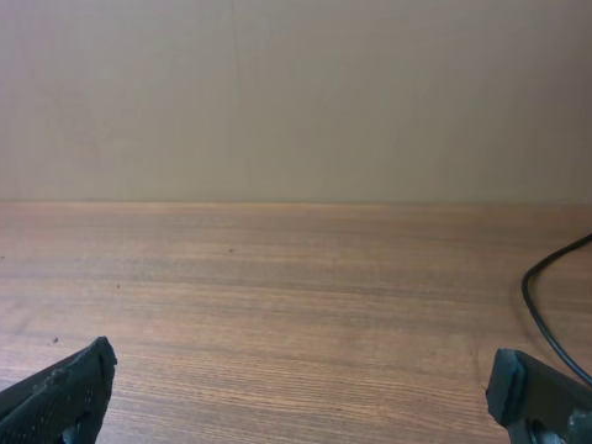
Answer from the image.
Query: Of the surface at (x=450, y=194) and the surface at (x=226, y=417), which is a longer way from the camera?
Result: surface at (x=450, y=194)
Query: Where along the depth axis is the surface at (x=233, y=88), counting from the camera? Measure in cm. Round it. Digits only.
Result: 59
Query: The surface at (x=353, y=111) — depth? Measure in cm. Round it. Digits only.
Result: 57
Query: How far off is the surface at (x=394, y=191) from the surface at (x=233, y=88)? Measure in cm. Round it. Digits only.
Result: 29
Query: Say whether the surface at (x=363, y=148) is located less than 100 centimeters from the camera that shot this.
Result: yep
